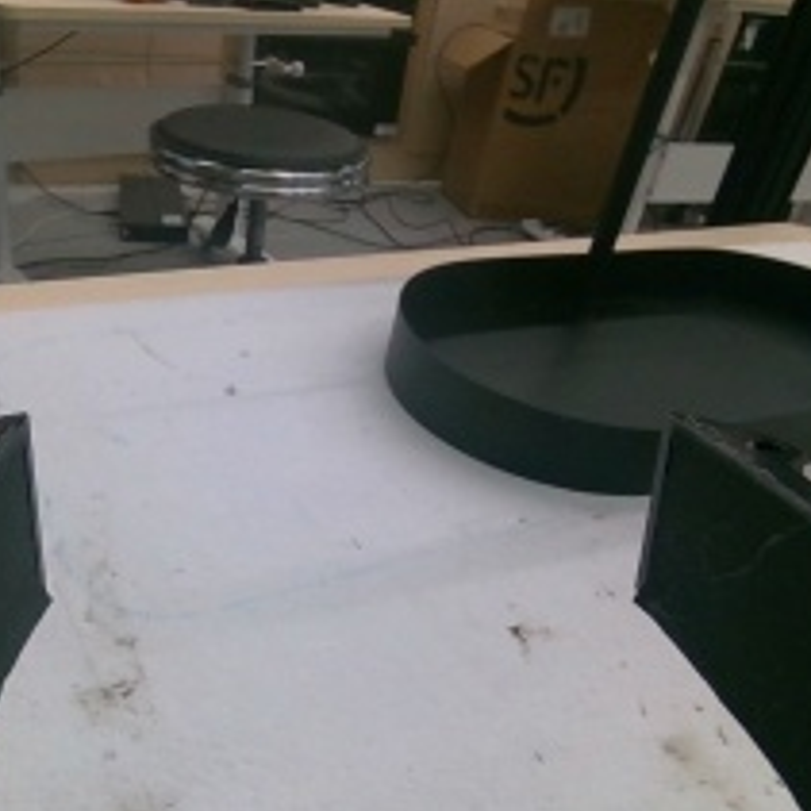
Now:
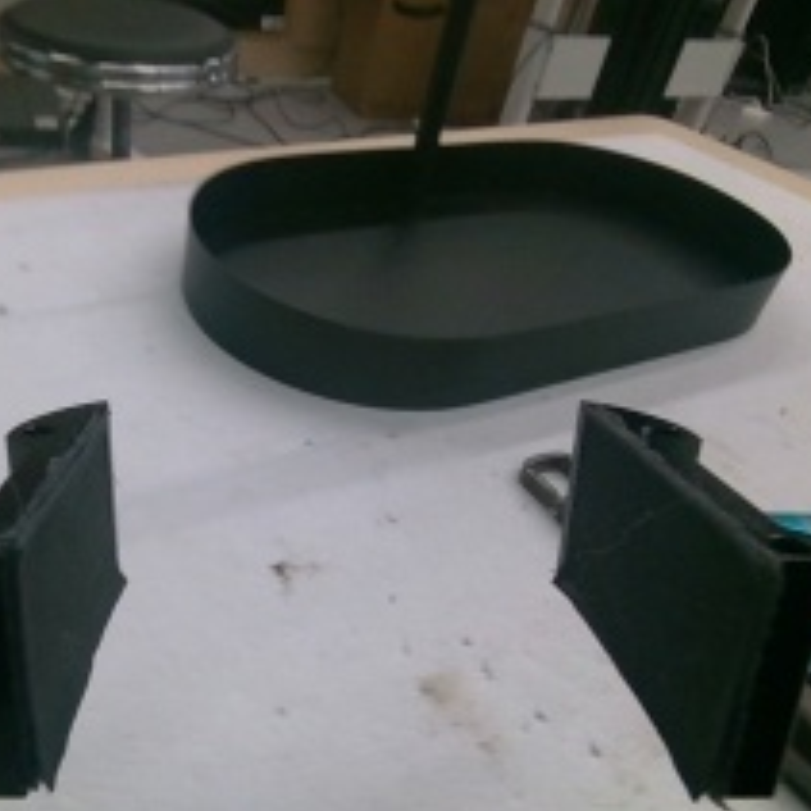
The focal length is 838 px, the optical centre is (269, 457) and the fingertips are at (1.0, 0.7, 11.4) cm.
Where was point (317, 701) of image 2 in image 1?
[568, 751]
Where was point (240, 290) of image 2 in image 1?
[450, 376]
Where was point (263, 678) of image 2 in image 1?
[517, 727]
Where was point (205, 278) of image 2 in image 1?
[416, 366]
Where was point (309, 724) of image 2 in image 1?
[564, 770]
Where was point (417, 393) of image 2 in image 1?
[613, 479]
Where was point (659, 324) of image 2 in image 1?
out of view
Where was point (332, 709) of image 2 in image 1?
[583, 759]
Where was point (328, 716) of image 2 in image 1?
[581, 765]
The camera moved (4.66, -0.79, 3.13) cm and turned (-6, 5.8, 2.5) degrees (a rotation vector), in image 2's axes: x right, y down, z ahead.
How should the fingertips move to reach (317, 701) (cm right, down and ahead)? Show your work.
In image 1: (568, 751)
Lens distortion: small
With the camera's turn undone = (568, 751) rotated by (6, -5.8, -2.5) degrees = (478, 638)
Disparity in x = 478 − 317 = 161 px
Pixels from centre = 478 − 269 = 209 px
Depth = (focal length × move right − pixels from centre × move ahead) ÷ disparity = (838 × 4.66 − 209 × 3.13) ÷ 161 = (3905.08 − 654.17) ÷ 161 = 3250.91 ÷ 161 = 20.2 cm
Right of the camera = (x − centre x) × depth ÷ focal length = (317 − 269) × 20.2 ÷ 838 = 1.2 cm
Down from the camera = (y − centre y) × depth ÷ focal length = (701 − 457) × 20.2 ÷ 838 = 5.9 cm
From the fingertips = (right, down, depth) − fingertips = (1.2, 5.9, 20.2) − (1.0, 0.7, 11.4) = (0.2, 5.2, 8.8) cm
Between the fingers? no
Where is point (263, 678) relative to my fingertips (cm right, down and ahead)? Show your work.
In image 1: (517, 727)
Lens distortion: small
With the camera's turn undone = (517, 727) rotated by (6, -5.8, -2.5) degrees = (431, 619)
Disparity in x = 431 − 263 = 168 px
Pixels from centre = 431 − 269 = 162 px
Depth = (focal length × move right − pixels from centre × move ahead) ÷ disparity = (838 × 4.66 − 162 × 3.13) ÷ 168 = (3905.08 − 507.06) ÷ 168 = 3398.02 ÷ 168 = 20.2 cm
Right of the camera = (x − centre x) × depth ÷ focal length = (263 − 269) × 20.2 ÷ 838 = -0.1 cm
Down from the camera = (y − centre y) × depth ÷ focal length = (678 − 457) × 20.2 ÷ 838 = 5.3 cm
From the fingertips = (right, down, depth) − fingertips = (-0.1, 5.3, 20.2) − (1.0, 0.7, 11.4) = (-1.1, 4.6, 8.8) cm
Between the fingers? no
